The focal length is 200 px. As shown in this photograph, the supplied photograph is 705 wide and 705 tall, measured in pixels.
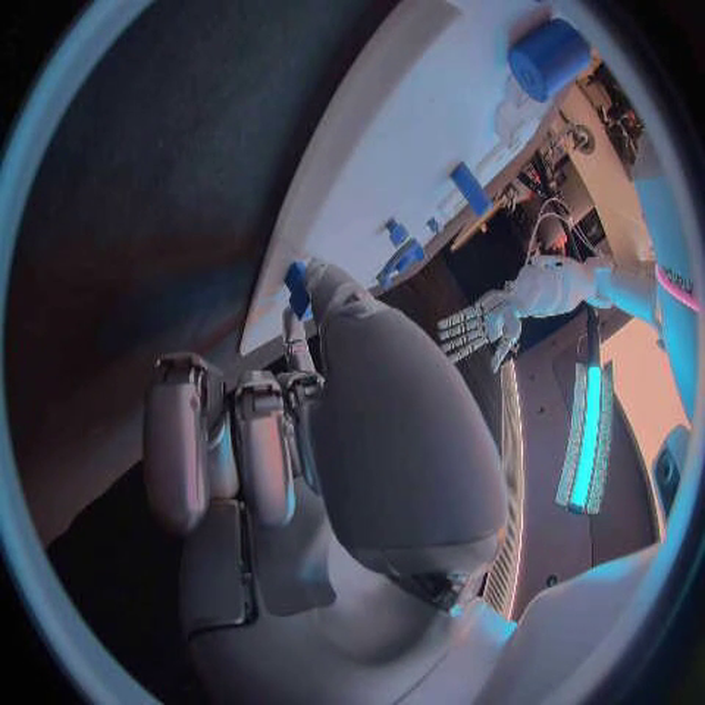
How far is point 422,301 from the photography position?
4.880ft

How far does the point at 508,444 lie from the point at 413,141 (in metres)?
2.341

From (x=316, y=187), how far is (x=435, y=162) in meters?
0.081

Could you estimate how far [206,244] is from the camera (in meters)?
0.066

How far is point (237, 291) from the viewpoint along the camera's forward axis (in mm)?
107

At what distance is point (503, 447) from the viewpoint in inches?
61.75

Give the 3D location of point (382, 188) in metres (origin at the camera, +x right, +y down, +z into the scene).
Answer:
(0.019, -0.068, 0.089)

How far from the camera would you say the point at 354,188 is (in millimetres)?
76

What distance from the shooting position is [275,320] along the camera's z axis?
0.170 metres

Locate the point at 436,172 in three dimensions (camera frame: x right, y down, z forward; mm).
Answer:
(62, -99, 106)

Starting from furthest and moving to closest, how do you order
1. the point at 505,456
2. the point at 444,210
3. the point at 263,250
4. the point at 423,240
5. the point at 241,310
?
1. the point at 505,456
2. the point at 423,240
3. the point at 444,210
4. the point at 241,310
5. the point at 263,250

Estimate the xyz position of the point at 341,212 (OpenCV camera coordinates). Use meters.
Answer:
(-0.003, -0.054, 0.087)

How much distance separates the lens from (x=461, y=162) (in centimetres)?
11.2

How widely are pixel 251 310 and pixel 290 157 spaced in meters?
0.086

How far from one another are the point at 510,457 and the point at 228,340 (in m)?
2.259

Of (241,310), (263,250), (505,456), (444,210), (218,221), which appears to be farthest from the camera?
(505,456)

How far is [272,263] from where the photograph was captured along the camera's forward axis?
0.330 ft

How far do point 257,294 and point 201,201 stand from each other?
0.218ft

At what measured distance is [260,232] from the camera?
3.35 inches

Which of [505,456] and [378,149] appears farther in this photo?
[505,456]

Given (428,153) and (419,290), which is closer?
(428,153)

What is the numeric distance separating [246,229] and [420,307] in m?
1.507

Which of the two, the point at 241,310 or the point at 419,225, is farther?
the point at 419,225
